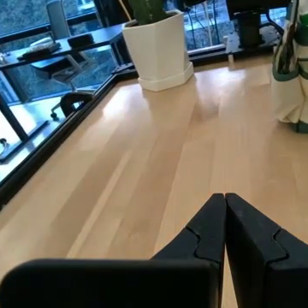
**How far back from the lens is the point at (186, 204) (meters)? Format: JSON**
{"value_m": 0.304}

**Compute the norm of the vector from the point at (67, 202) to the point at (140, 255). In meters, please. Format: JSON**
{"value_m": 0.153}

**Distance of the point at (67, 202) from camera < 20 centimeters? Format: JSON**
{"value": false}

